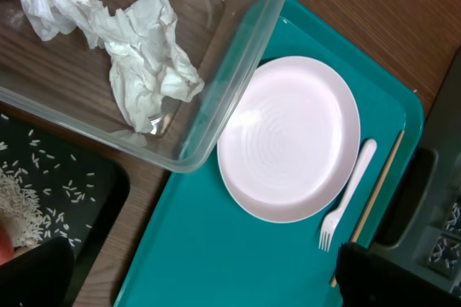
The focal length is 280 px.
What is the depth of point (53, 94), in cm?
24.6
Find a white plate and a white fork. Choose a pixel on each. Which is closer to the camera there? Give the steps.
White plate: pixel (288, 141), depth ≈ 32.8 cm
White fork: pixel (333, 217), depth ≈ 36.3 cm
Depths: 32.8 < 36.3
Closer to the camera: white plate
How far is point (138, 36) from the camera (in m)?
0.243
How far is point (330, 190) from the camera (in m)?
0.346
